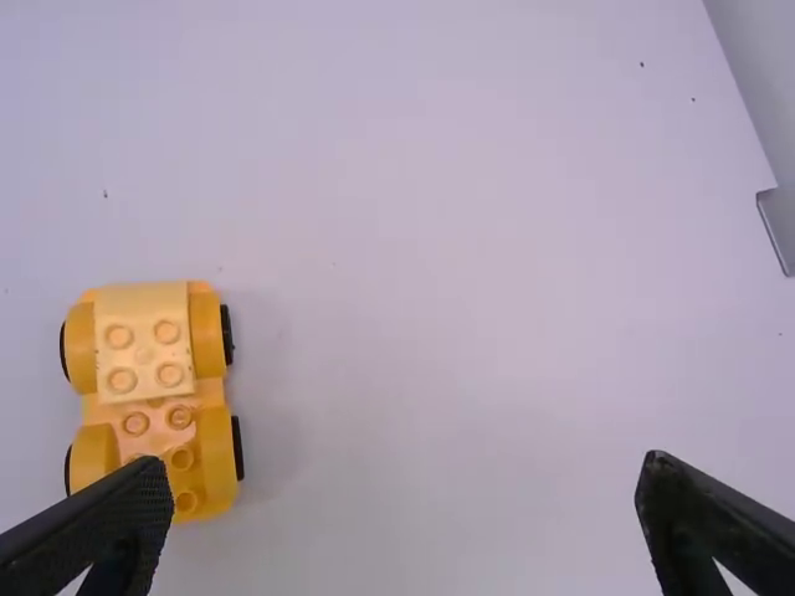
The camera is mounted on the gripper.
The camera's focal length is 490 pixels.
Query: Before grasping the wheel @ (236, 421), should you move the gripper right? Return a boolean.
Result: False
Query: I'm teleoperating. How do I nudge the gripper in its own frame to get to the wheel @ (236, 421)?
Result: Left: 7.0 cm, down: 6.2 cm and forward: 9.2 cm
